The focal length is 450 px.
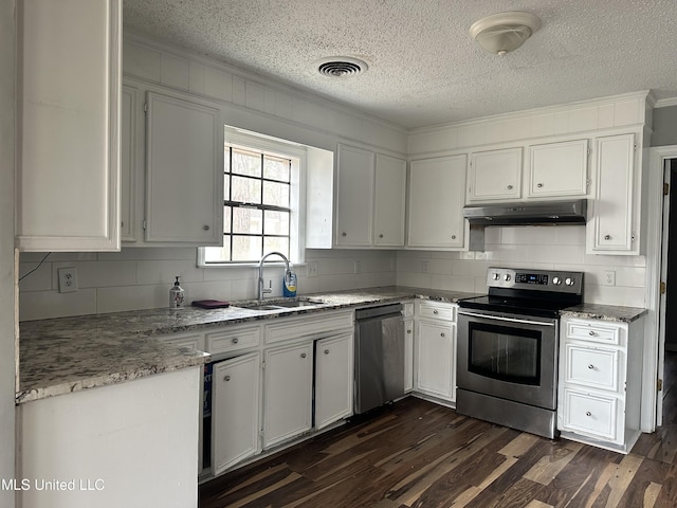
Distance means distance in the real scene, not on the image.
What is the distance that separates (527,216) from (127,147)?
2.80 metres

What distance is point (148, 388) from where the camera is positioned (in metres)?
1.47

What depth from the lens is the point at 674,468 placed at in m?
2.77

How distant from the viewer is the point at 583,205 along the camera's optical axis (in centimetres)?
333

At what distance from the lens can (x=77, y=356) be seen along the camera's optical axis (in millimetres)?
1578

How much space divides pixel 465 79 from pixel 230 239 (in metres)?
1.97

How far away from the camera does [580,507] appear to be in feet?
7.70

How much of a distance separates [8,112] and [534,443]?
3.35 metres

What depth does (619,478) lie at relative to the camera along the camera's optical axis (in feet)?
8.68

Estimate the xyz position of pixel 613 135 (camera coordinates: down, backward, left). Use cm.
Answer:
(-85, -329, -199)

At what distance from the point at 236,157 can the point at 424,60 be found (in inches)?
57.6

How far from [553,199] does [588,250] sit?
0.47m

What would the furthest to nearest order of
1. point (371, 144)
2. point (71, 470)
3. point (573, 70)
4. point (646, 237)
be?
1. point (371, 144)
2. point (646, 237)
3. point (573, 70)
4. point (71, 470)

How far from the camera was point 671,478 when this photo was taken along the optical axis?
264cm

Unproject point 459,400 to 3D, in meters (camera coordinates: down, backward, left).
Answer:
(1.17, -3.62, -0.96)

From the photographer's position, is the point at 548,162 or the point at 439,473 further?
the point at 548,162

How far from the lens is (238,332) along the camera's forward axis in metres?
2.55

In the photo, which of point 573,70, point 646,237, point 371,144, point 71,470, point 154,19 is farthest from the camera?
point 371,144

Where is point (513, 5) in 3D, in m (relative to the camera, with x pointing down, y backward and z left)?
(-1.13, -2.08, -0.80)

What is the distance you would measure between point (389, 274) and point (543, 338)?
180cm

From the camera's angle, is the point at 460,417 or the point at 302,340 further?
the point at 460,417

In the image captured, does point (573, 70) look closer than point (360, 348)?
Yes

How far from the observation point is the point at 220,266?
10.2ft
